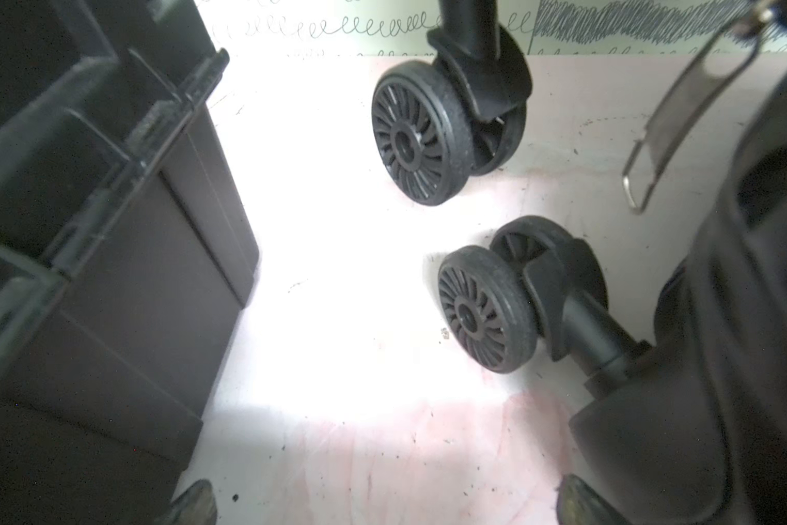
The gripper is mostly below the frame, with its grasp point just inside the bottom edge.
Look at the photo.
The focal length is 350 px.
| tool tip to the double wheel at (488, 308) along axis (m) | 0.052 |
| pre-approach gripper alignment for the double wheel at (488, 308) (m) | 0.037 right; 0.028 up |
